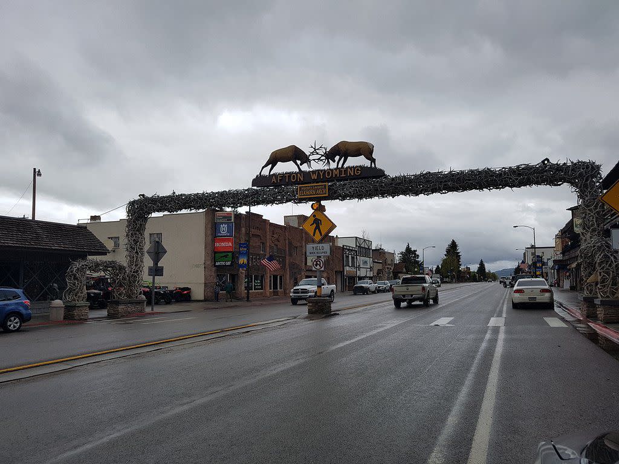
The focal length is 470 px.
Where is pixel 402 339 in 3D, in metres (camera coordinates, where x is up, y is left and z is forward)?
(-2.80, -2.42, 12.17)

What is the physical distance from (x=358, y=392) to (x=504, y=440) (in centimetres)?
231

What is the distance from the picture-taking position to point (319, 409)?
19.0 ft

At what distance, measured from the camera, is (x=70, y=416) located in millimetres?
5688

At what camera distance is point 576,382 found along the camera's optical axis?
24.0 ft

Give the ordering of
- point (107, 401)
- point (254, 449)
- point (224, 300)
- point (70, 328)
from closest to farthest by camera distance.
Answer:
point (254, 449) → point (107, 401) → point (70, 328) → point (224, 300)

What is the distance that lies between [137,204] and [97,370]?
1737cm

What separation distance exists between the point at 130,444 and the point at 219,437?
0.88 m

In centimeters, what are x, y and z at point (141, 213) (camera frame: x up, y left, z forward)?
(98, 888, 2467)

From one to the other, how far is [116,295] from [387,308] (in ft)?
45.2

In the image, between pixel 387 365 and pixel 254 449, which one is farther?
pixel 387 365

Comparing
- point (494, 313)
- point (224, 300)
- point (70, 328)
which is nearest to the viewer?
point (70, 328)

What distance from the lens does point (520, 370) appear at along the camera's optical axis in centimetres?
812

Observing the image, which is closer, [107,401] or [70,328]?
[107,401]

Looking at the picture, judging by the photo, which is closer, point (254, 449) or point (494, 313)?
point (254, 449)

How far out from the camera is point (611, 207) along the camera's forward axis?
7.62 m

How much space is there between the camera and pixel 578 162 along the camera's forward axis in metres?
17.5

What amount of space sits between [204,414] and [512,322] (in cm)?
1353

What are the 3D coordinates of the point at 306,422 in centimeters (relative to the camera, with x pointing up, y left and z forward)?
(-217, 3, 532)

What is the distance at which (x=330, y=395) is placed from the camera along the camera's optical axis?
21.3ft

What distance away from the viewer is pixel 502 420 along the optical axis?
17.7 ft

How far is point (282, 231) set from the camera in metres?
48.4

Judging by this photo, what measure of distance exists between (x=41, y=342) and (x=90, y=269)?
30.5 ft
